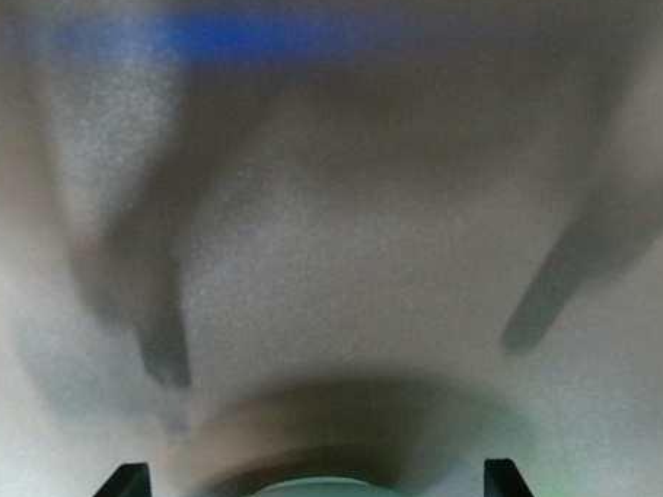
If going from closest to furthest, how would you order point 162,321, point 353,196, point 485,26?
point 485,26 < point 353,196 < point 162,321

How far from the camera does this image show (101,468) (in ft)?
0.655

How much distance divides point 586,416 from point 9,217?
0.184m

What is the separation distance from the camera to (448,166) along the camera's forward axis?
11.3 centimetres

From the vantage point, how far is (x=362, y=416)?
0.182m

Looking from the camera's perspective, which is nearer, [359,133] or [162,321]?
[359,133]

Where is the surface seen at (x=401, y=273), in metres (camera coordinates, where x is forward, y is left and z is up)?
(0.135, -0.017, -0.006)

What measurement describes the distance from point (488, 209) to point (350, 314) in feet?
0.149

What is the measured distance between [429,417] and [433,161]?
0.106 meters

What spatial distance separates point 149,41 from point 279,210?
0.041m

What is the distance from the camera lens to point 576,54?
0.096 m

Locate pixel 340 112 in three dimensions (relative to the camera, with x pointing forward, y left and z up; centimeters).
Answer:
(10.2, -0.2, 2.4)

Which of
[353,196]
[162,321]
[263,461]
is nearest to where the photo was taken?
[353,196]

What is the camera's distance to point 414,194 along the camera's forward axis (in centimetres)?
11.8

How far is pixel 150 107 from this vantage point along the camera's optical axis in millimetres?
101

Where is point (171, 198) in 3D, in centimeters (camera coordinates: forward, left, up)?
(11.4, 3.2, 1.0)

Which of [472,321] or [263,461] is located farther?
[263,461]

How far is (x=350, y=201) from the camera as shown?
118 millimetres

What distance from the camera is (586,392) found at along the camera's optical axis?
181 millimetres

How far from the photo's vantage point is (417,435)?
0.636ft

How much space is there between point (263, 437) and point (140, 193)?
4.23 inches

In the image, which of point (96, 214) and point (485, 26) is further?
point (96, 214)

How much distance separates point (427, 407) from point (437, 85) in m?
0.116
